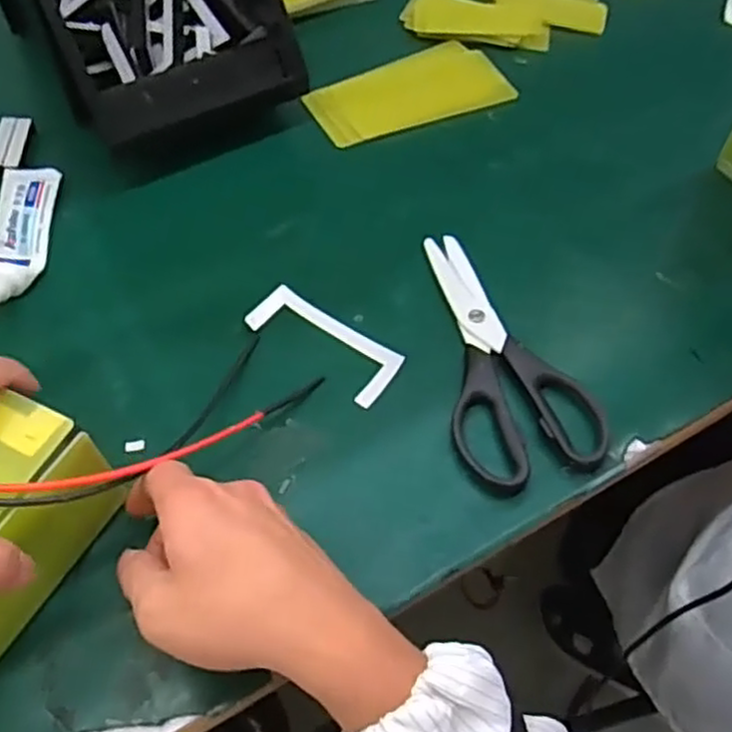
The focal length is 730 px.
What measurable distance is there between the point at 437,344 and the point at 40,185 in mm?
297

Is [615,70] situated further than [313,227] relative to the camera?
Yes

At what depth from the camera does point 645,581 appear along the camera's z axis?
64.3 centimetres

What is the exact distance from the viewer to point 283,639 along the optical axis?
276 millimetres

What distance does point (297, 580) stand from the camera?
0.287 m

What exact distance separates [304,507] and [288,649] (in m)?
0.147

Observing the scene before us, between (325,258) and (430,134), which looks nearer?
(325,258)

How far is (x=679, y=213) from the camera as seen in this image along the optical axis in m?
0.514

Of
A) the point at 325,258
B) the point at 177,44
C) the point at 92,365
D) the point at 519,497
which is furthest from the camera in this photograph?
the point at 177,44

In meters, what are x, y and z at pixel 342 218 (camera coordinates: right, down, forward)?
(-0.016, -0.101, 0.512)

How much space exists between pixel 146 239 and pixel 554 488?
1.024 ft

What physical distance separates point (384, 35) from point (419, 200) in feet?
0.626

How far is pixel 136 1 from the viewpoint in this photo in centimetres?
57.6

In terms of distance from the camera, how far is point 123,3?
0.588 m

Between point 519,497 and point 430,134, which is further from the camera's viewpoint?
point 430,134

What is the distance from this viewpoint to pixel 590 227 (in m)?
0.499

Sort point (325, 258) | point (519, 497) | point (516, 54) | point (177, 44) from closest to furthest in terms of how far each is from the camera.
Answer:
point (519, 497) < point (325, 258) < point (177, 44) < point (516, 54)

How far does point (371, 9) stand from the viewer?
64.4 centimetres

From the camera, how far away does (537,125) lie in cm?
56.7

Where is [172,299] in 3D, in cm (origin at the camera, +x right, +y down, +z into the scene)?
(-12.3, -4.1, 47.0)

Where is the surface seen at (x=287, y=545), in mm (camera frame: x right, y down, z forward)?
(-33, 75, 300)

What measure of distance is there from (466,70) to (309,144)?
149 millimetres

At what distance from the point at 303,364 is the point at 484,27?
0.366 metres
